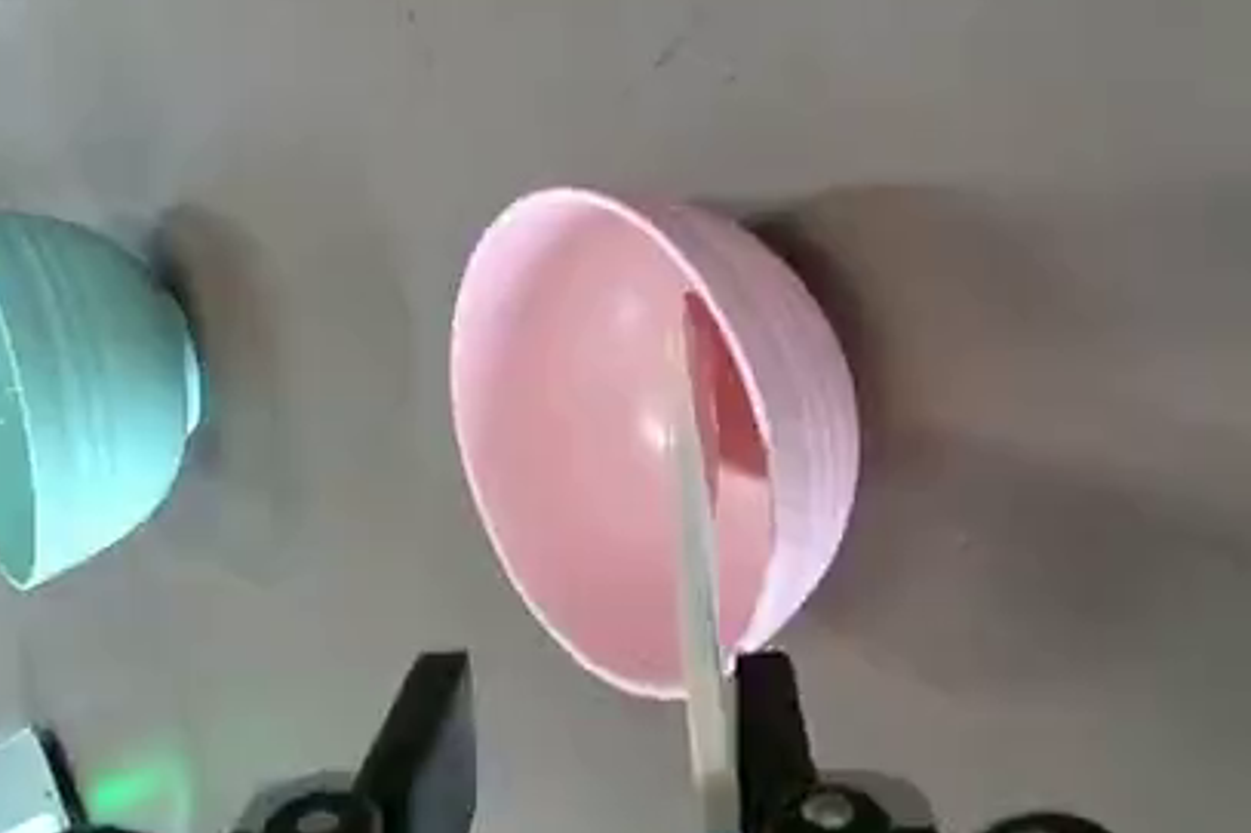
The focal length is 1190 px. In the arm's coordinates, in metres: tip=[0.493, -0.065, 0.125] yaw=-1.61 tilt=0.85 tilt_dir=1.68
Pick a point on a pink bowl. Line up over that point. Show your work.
Pink bowl: at (579, 278)
Going straight down, the gripper lands at: (706, 651)
Gap right in the image ≈ -0.135 m
Gap up in the image ≈ 0.019 m
Image right, in the arm's axes = (cos(yaw), sin(yaw)) = (cos(-1.61), sin(-1.61)) = (-0.039, -0.999)
Image up, in the arm's axes = (-sin(yaw), cos(yaw)) = (0.999, -0.039)
Move = gap right * image right + gap up * image up = -0.135 * (-0.039, -0.999) + 0.019 * (0.999, -0.039) = (0.024, 0.134) m
Goal = tip + move = (0.493, -0.065) + (0.024, 0.134) = (0.517, 0.069) m
Length of the move = sqrt(0.024^2 + 0.134^2) = 0.136 m
Lined up before the move (within 0.02 m)? 0.136 >= 0.02, so no
